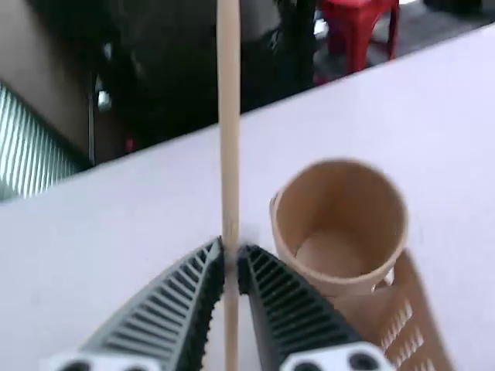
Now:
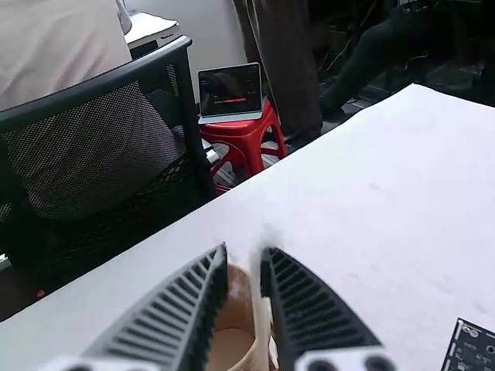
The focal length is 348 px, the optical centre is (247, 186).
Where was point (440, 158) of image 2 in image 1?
out of view
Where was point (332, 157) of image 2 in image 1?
[475, 61]
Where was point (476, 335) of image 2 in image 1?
out of view
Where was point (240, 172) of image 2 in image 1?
[337, 60]
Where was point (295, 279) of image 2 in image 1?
on the gripper
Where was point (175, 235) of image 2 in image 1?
[272, 113]
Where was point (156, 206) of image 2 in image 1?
[250, 79]
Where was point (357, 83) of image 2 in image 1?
out of view
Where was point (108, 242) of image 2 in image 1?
[198, 105]
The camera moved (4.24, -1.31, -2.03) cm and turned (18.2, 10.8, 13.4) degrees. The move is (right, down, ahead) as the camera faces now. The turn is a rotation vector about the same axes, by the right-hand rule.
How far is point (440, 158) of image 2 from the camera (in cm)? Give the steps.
In image 1: out of view, so can't triangulate
Depth by eye ~ 52.6 cm
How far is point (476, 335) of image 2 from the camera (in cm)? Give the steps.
In image 1: out of view, so can't triangulate
Depth by eye ~ 19.4 cm
